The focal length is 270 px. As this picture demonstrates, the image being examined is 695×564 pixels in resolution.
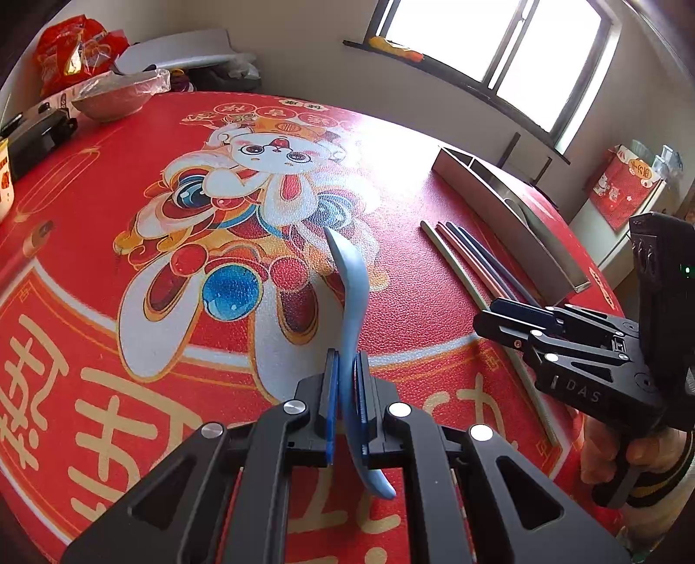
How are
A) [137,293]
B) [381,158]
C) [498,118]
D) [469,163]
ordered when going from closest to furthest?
[137,293], [381,158], [469,163], [498,118]

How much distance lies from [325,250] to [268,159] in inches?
5.58

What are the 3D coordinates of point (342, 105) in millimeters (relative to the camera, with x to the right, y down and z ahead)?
(-14, -848, 1029)

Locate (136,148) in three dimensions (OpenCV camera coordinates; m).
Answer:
(-0.248, -0.167, 0.210)

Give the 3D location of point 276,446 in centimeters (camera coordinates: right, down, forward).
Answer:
(-1.9, 4.3, 6.2)

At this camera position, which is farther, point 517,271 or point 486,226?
point 486,226

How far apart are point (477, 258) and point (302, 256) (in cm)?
16.5

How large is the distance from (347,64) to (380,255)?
3.875 ft

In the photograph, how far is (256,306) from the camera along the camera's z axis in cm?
14.0

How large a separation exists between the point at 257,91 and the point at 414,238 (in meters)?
1.20

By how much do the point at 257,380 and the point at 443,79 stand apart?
1409 mm

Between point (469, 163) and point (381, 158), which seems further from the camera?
point (469, 163)

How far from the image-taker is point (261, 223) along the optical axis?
182 mm

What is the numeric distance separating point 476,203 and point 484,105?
1218 millimetres

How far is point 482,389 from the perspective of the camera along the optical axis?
14.5 cm

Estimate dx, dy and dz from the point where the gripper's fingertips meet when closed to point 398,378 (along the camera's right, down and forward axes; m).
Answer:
(0.028, 0.014, 0.006)

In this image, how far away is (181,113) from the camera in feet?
0.98

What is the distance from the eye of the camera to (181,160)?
211mm

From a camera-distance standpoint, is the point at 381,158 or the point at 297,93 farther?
the point at 297,93

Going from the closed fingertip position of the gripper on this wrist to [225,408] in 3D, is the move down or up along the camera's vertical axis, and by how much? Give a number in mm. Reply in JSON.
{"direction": "down", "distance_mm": 18}

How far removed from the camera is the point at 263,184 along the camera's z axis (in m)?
0.21

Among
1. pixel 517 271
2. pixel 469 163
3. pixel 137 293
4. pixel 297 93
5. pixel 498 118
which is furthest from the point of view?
pixel 498 118

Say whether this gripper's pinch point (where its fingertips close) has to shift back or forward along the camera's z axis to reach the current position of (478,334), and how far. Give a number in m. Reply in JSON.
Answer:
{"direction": "forward", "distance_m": 0.037}

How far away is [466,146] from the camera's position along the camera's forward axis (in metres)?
1.20

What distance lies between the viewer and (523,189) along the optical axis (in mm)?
546

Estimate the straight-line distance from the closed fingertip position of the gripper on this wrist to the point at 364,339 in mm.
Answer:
20

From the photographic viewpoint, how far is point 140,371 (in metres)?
0.10
